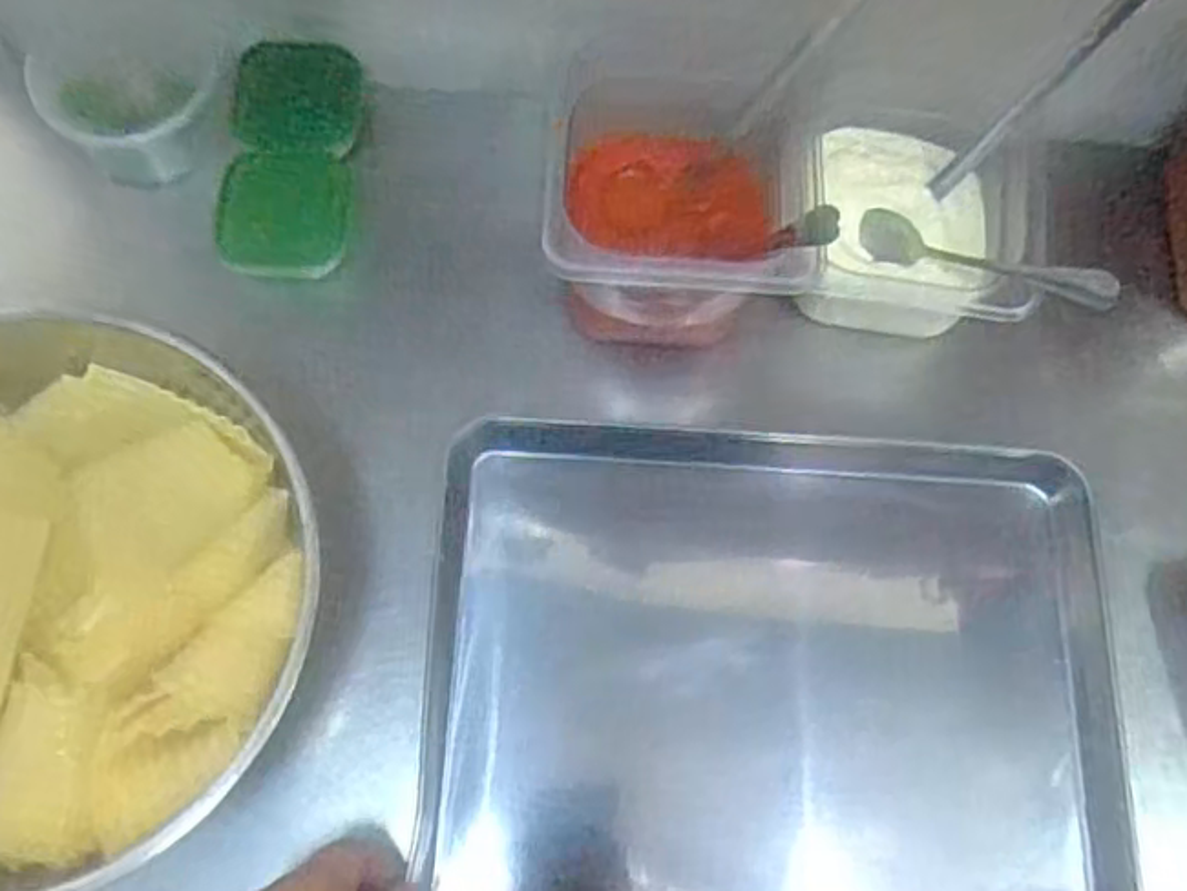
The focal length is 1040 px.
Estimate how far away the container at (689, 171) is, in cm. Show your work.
Opposite edges: (813, 32), (585, 335)
Physical span across the line of sight ≈ 24.0 cm
Apparent span = sqrt((813 - 585)^2 + (335 - 32)^2) = 379 px
Depth = focal length * physical span / apparent span = 1040 * 24.0 / 379 = 65.9 cm
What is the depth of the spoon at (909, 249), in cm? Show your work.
Opposite edges: (858, 227), (1117, 301)
Physical span across the line of sight ≈ 16.6 cm
Apparent span = sqrt((1117 - 858)^2 + (301 - 227)^2) = 269 px
Depth = focal length * physical span / apparent span = 1040 * 16.6 / 269 = 64.2 cm
